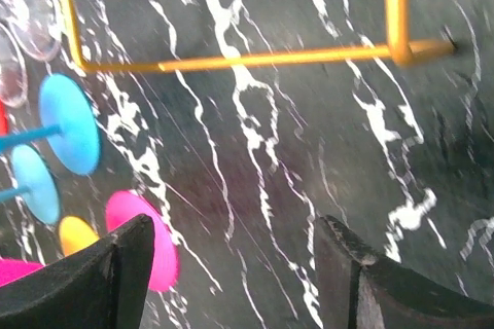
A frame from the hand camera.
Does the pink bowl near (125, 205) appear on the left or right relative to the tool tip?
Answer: Left for the pink bowl near (125, 205).
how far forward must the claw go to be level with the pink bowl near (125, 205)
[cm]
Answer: The pink bowl near (125, 205) is 9.9 cm ahead.
